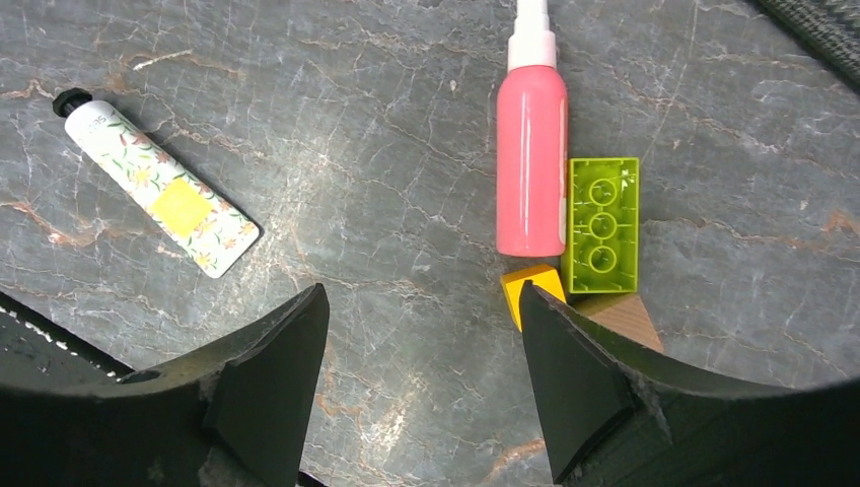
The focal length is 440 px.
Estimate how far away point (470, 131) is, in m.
0.228
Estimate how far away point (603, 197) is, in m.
0.210
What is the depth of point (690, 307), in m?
0.229
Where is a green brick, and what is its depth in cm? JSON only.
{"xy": [601, 253], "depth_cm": 21.2}
